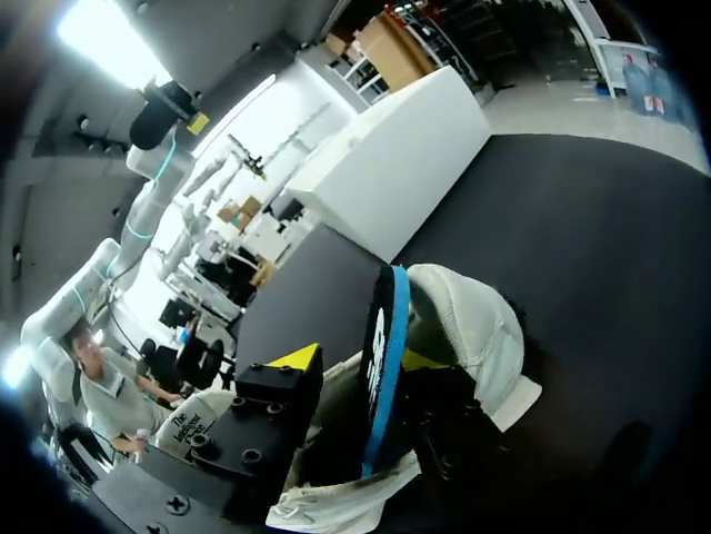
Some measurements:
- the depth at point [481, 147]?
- 31.7 centimetres.
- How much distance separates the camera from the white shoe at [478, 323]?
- 8.7 centimetres.
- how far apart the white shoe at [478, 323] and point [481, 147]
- 35.2 centimetres.
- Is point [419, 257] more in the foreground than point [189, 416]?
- No.
